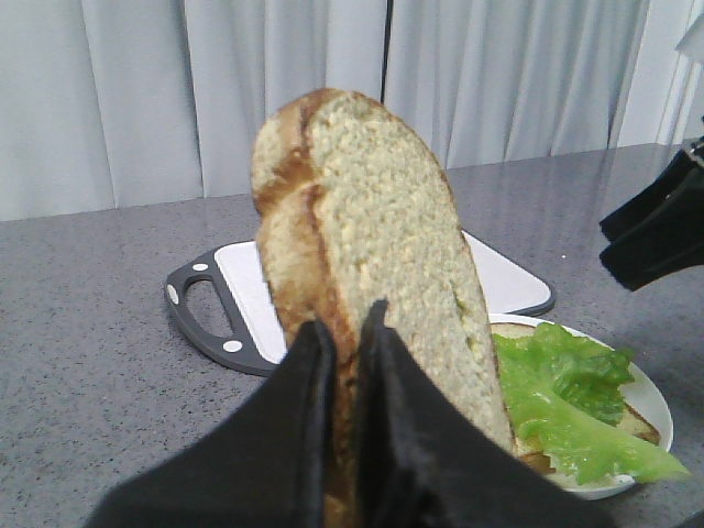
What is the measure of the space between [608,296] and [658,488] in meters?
0.25

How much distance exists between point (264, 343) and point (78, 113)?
41.7 cm

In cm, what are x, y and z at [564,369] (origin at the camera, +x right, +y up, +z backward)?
(14.1, -8.6, -36.1)

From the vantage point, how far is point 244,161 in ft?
2.56

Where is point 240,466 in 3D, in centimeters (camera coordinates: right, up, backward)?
(-1.3, -2.6, -6.3)

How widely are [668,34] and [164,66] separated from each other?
0.92 m

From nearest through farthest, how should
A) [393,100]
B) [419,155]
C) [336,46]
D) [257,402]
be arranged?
1. [257,402]
2. [419,155]
3. [336,46]
4. [393,100]

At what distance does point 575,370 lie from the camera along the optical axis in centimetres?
36.0

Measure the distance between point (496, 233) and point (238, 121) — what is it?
1.255ft

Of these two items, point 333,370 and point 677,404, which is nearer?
point 333,370

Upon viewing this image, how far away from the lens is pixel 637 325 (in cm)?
50.6

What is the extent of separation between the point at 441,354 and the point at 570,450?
8.02 inches

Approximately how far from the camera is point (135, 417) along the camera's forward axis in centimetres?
37.9

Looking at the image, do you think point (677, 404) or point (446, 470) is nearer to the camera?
point (446, 470)

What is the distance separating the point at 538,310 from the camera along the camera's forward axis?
51.3cm

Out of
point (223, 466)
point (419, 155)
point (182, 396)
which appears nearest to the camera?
point (223, 466)

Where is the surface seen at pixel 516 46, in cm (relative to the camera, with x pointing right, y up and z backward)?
(27.4, 32.3, -91.0)

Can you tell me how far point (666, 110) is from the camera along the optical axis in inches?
43.61

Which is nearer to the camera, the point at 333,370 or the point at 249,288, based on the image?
the point at 333,370

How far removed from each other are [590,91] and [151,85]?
78.6 cm

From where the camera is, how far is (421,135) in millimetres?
910

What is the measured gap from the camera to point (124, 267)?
1.889 feet

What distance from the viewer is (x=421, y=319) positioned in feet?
0.49
